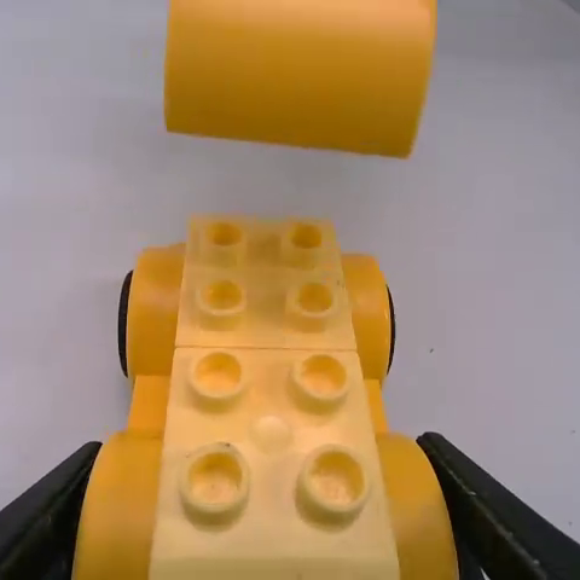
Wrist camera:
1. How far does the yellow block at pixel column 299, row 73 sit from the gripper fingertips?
About 72 mm straight-line.
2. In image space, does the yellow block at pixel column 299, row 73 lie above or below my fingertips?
The yellow block at pixel column 299, row 73 appears above the fingertips in the photo.
